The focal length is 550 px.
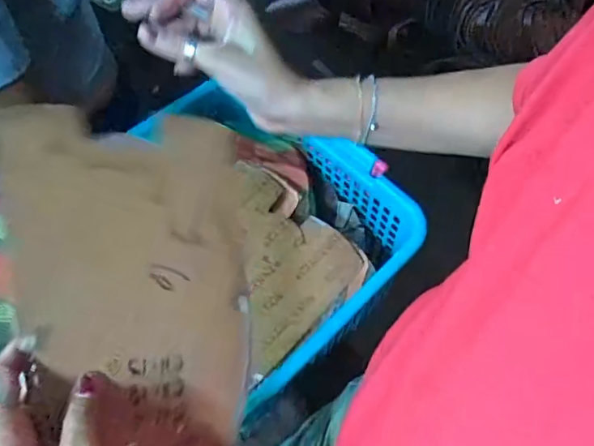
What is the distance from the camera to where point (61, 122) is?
15.48 inches

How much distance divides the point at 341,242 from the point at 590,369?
388 millimetres

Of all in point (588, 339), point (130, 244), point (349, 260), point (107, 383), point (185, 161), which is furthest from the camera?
point (349, 260)

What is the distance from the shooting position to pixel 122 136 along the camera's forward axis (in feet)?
1.374

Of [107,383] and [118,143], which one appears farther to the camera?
[118,143]

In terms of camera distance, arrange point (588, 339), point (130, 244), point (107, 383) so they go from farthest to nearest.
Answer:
point (130, 244)
point (107, 383)
point (588, 339)

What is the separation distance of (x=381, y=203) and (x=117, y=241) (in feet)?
0.921

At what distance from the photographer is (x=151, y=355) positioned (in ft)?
1.250

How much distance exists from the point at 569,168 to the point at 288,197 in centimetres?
39.4

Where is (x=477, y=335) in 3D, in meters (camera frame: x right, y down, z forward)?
(0.072, 0.044, 0.216)

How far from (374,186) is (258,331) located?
0.606 feet

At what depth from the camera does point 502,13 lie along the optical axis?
115.3cm

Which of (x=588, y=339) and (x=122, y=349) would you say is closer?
(x=588, y=339)

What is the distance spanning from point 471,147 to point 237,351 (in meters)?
0.239

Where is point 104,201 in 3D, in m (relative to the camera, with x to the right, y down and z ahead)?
(-0.132, -0.016, 0.397)

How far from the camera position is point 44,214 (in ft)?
1.229

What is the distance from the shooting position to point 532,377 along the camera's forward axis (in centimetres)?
19.0

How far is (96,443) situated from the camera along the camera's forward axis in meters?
0.311

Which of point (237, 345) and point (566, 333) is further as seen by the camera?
point (237, 345)

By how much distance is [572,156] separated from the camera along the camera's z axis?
0.627ft

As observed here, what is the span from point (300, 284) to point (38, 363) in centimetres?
25.4

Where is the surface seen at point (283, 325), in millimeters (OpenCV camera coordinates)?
(-11, 96, 532)

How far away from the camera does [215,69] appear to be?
0.402m
